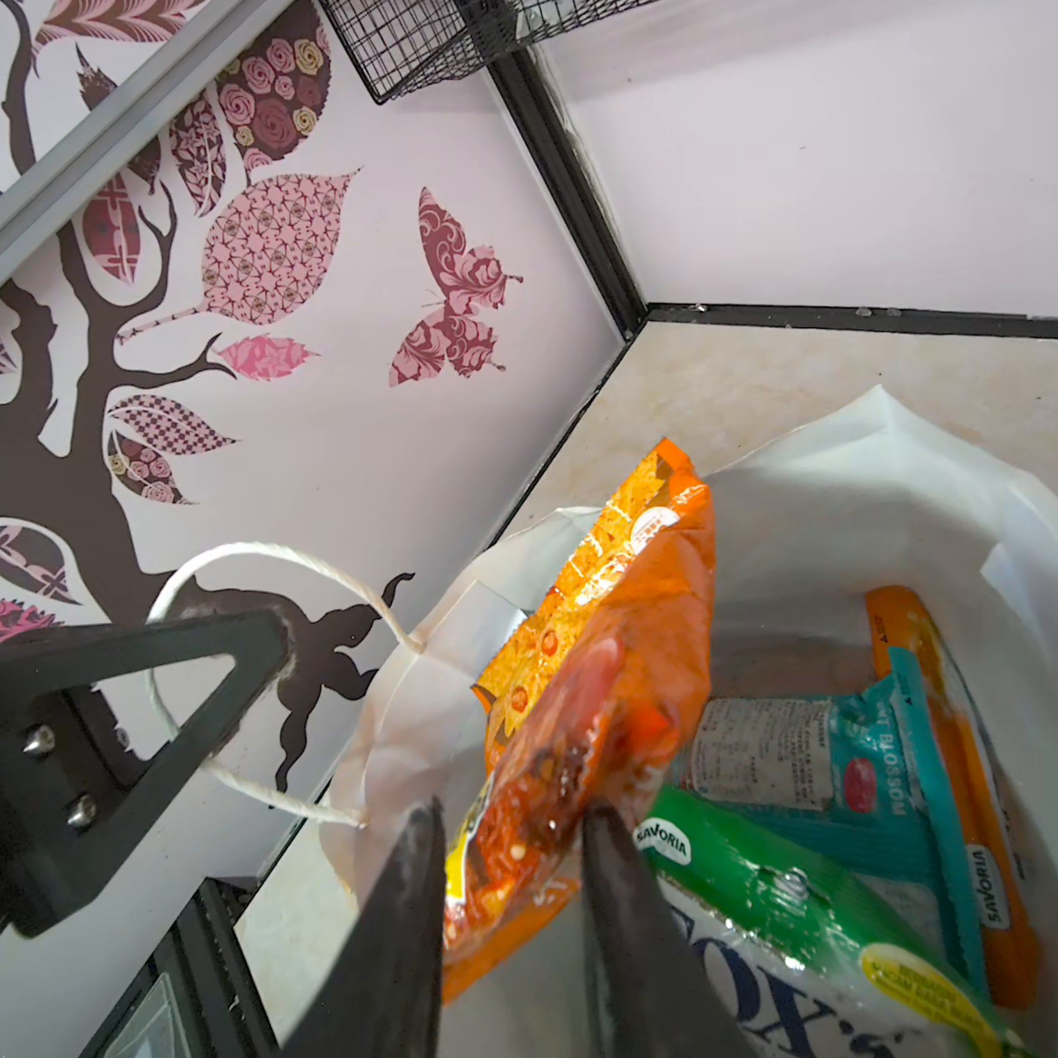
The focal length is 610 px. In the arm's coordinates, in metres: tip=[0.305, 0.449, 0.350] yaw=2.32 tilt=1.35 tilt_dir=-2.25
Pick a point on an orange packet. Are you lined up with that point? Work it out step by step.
Orange packet: at (905, 625)
Where the gripper would land, going straight down: (501, 834)
Offset right in the image ≈ 0.088 m
Offset up in the image ≈ 0.115 m
Image right, in the arm's axes = (cos(yaw), sin(yaw)) = (cos(2.32), sin(2.32)) = (-0.681, 0.732)
Image up, in the arm's axes = (-sin(yaw), cos(yaw)) = (-0.732, -0.681)
Move = offset right · image right + offset up · image up = 0.088 · (-0.681, 0.732) + 0.115 · (-0.732, -0.681) = (-0.144, -0.014) m
Goal = tip + move = (0.305, 0.449) + (-0.144, -0.014) = (0.161, 0.435) m
Length of the move = √((-0.144)² + (-0.014)²) = 0.145 m
Lined up (within 0.02 m)? 0.145 ≥ 0.02, so no
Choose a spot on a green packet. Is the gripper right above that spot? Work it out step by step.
Green packet: at (826, 976)
Where the gripper would land, going straight down: (501, 834)
Offset right in the image ≈ 0.023 m
Offset up in the image ≈ 0.001 m
Image right, in the arm's axes = (cos(yaw), sin(yaw)) = (cos(2.32), sin(2.32)) = (-0.681, 0.732)
Image up, in the arm's axes = (-sin(yaw), cos(yaw)) = (-0.732, -0.681)
Move = offset right · image right + offset up · image up = 0.023 · (-0.681, 0.732) + 0.001 · (-0.732, -0.681) = (-0.016, 0.016) m
Goal = tip + move = (0.305, 0.449) + (-0.016, 0.016) = (0.289, 0.465) m
Length of the move = √((-0.016)² + 0.016²) = 0.023 m
Lined up (within 0.02 m)? 0.023 ≥ 0.02, so no
